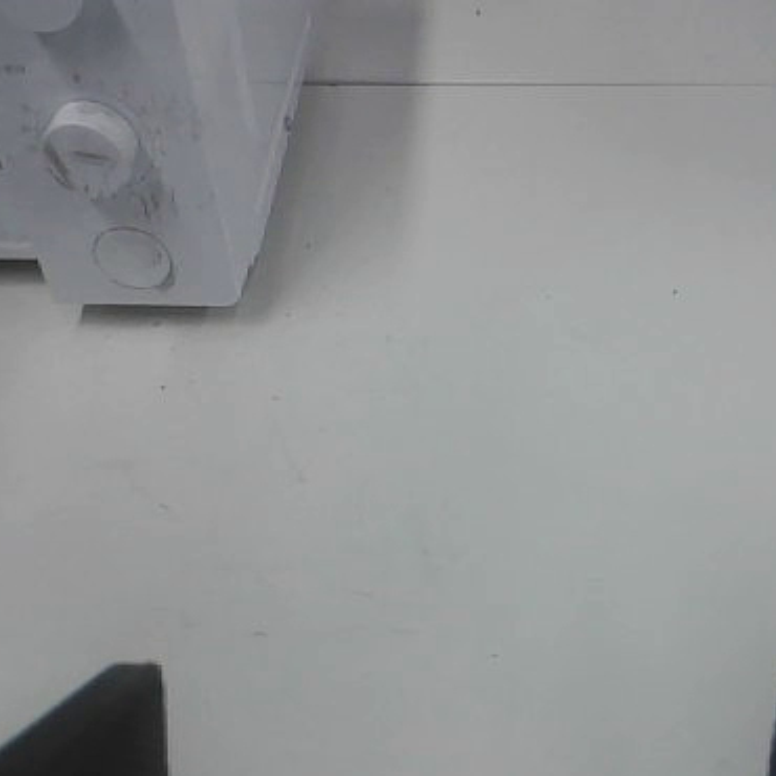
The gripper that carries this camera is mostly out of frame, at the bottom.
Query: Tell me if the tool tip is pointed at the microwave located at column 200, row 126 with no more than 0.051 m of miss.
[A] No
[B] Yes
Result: [A] No
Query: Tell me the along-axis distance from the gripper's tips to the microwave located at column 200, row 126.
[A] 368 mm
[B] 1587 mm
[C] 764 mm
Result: [A] 368 mm
